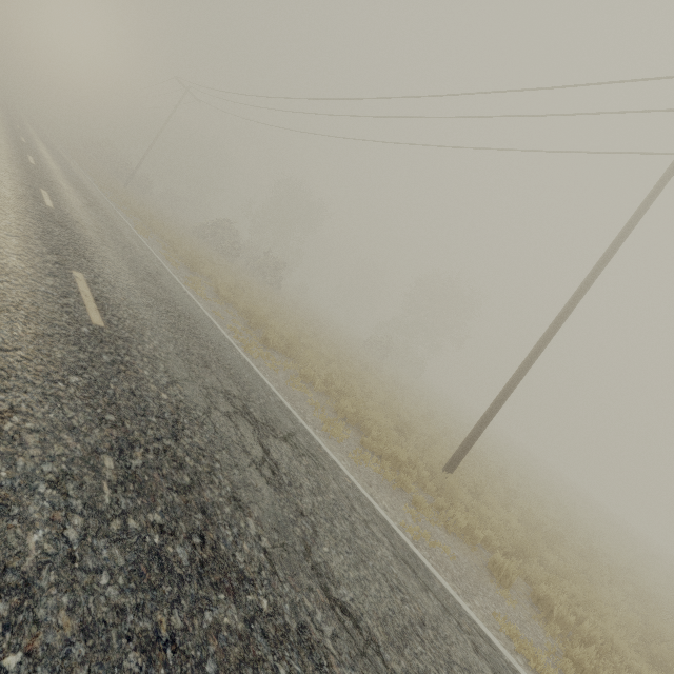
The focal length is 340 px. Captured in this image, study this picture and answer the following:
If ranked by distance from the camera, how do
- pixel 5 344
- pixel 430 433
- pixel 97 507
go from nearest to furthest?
pixel 97 507, pixel 5 344, pixel 430 433

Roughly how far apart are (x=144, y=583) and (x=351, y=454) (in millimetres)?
5384

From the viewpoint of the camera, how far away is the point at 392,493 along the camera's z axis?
22.8ft

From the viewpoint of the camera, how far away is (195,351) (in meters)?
6.66

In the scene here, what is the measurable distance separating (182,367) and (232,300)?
30.4 feet

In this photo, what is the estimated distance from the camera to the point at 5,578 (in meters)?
1.91

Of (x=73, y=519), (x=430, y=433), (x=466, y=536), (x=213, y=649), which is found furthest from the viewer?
(x=430, y=433)

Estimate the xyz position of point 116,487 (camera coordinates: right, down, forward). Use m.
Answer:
(-1.87, 1.27, 2.85)

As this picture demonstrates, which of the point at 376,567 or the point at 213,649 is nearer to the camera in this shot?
the point at 213,649

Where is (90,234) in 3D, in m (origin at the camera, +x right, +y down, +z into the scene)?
(-7.09, -2.95, 9.67)

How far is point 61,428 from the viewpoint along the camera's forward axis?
120 inches

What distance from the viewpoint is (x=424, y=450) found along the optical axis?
1145 cm

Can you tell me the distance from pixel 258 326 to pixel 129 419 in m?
9.02

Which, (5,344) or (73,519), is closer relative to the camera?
(73,519)

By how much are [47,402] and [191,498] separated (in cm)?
165

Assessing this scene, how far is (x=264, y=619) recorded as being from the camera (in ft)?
8.51

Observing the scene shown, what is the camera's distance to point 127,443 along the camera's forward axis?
3.36 metres

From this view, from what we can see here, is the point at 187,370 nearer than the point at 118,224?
Yes

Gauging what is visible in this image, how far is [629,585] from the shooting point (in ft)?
35.9

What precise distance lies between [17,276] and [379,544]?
257 inches

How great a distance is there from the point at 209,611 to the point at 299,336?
15686mm

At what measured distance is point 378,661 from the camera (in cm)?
288
